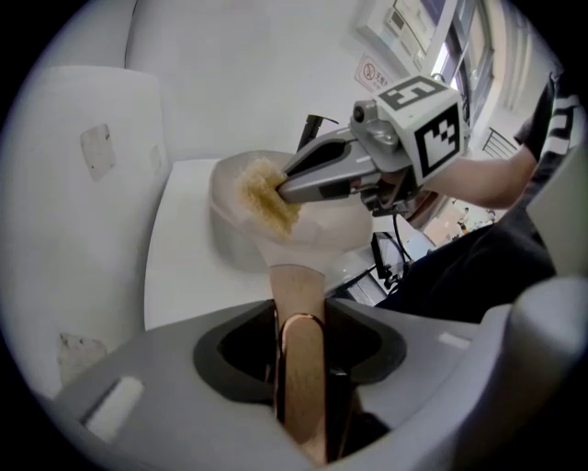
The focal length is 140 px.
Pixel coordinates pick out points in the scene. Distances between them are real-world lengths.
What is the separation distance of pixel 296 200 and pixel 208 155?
36.6 centimetres

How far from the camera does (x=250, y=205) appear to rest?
11.9cm

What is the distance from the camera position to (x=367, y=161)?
0.350 ft

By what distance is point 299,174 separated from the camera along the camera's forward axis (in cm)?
14.0

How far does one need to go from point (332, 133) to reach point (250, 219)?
0.625ft

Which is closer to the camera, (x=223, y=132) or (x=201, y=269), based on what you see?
(x=201, y=269)

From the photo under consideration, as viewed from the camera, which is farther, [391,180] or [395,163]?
[391,180]

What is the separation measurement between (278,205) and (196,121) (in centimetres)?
36.7

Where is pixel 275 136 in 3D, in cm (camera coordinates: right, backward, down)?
(-6.3, -38.1, -30.7)

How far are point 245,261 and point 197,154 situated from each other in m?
0.355

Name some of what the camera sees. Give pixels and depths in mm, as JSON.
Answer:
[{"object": "scrubber", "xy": [265, 199], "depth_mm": 125}]

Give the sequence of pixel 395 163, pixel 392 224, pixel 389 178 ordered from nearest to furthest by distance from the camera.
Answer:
pixel 395 163 < pixel 389 178 < pixel 392 224

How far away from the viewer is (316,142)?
152 millimetres

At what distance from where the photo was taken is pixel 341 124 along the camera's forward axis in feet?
1.421

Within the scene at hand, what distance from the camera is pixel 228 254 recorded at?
18.7 centimetres

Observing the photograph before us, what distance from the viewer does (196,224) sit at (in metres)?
0.196

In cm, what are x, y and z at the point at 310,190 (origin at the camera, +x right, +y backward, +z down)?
(1.5, -13.2, -4.3)

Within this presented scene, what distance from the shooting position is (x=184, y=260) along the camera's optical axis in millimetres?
152
